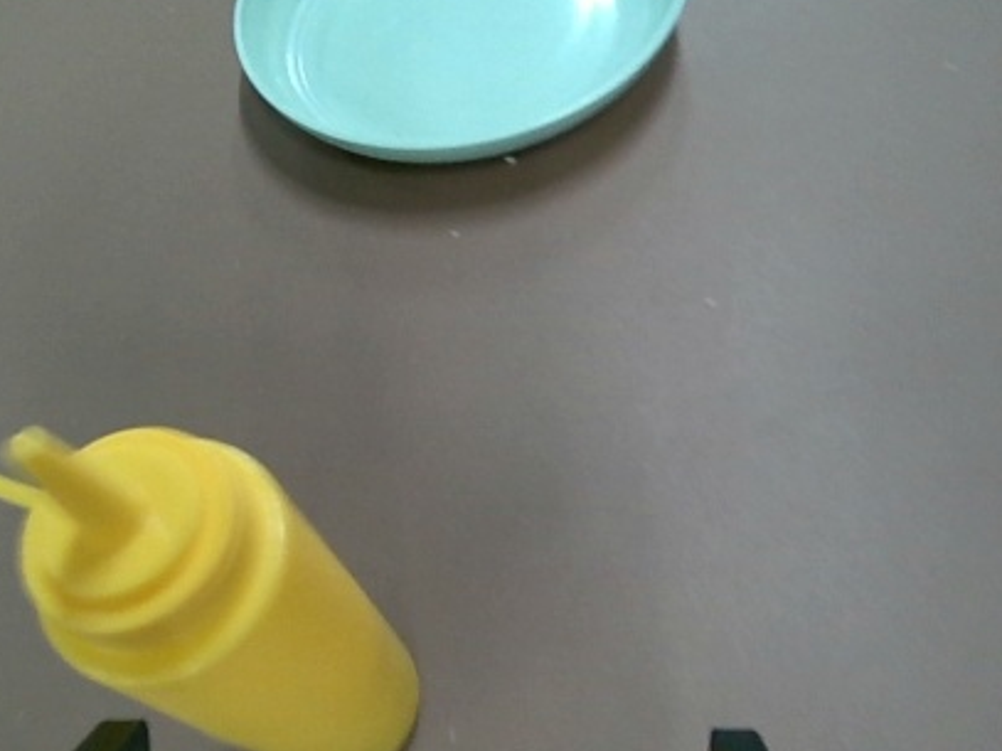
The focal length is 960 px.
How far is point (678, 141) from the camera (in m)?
0.384
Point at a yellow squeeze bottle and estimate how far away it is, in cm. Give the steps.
Location: (180, 579)
Endpoints: (61, 656), (224, 445)
Apparent size = sqrt((224 - 61)^2 + (656 - 445)^2) = 267 px
True size ≈ 4.6 cm
Depth = focal length * true size / apparent size = 960 * 4.6 / 267 = 16.5 cm
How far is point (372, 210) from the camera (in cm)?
38.9
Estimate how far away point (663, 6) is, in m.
0.397
